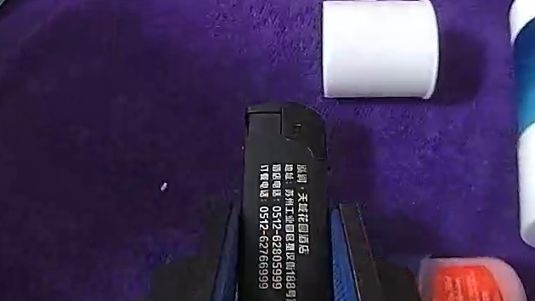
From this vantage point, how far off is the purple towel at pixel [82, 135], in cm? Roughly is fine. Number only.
16
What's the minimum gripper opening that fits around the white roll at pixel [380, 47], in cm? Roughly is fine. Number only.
3
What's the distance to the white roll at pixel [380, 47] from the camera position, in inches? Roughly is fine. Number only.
5
